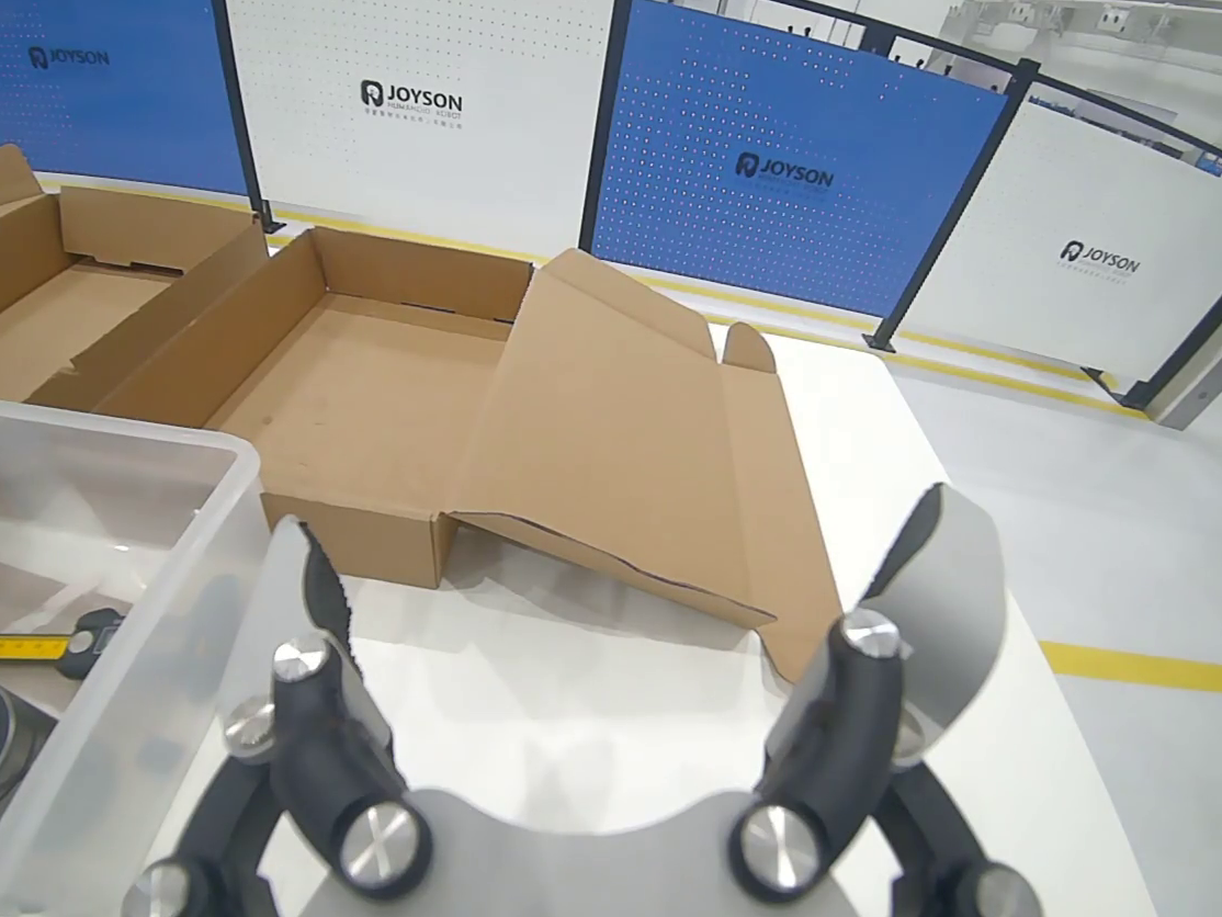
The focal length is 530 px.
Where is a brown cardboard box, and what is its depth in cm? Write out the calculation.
Pixel: (595, 432)
Edge pixels: (169, 342), (810, 495)
Span in the image = sqrt((810 - 169)^2 + (495 - 342)^2) = 659 px
Physical span: about 48.3 cm
Depth = focal length * physical span / span in the image = 530 * 48.3 / 659 = 38.8 cm
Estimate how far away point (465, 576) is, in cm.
32.7
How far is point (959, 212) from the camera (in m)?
2.067
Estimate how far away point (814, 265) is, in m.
2.330
